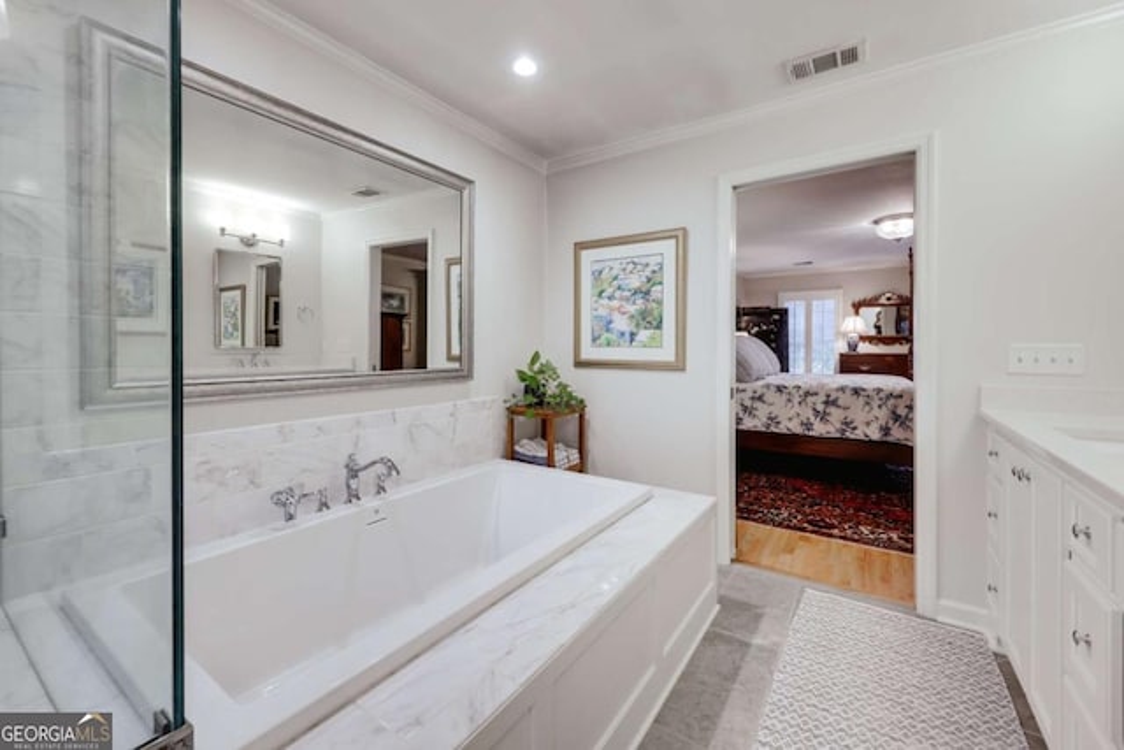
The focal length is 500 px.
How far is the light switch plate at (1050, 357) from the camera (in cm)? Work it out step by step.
Edges: (1008, 359), (1084, 359)
Physical span ≈ 29.4 cm
Apparent span = 1084 - 1008 = 76 px
Distance = focal length · physical span / apparent span = 500 · 29.4 / 76 = 193.4 cm
